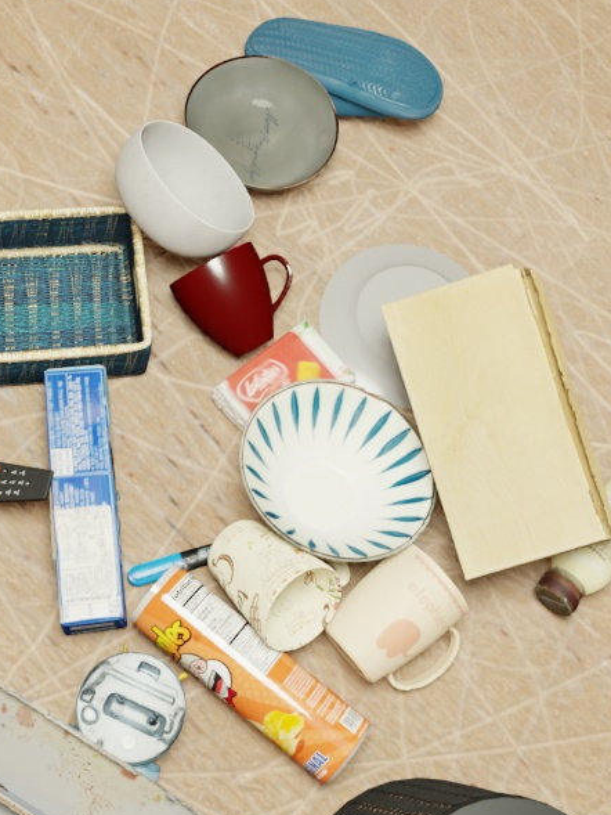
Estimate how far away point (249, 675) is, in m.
1.024
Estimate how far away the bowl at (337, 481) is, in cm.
111.2
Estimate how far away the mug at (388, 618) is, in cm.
108.5
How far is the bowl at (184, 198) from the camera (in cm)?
114.3
